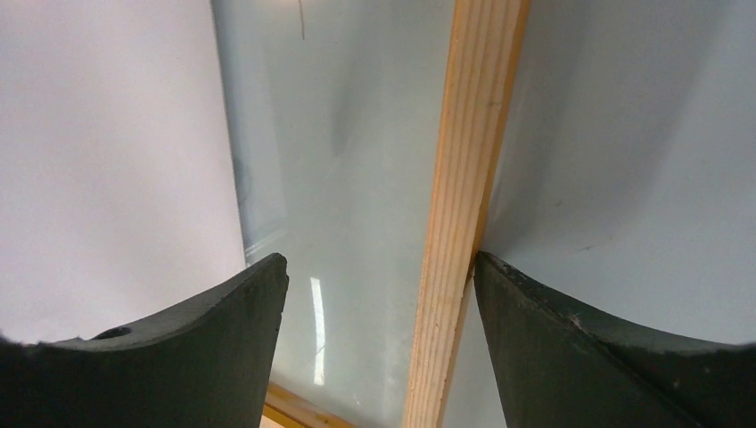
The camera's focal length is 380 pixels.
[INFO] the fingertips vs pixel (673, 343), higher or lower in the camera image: higher
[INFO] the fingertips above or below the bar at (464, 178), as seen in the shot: below
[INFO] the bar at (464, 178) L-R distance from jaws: right by 2.8 cm
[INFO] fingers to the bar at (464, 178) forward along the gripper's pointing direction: 0.9 cm
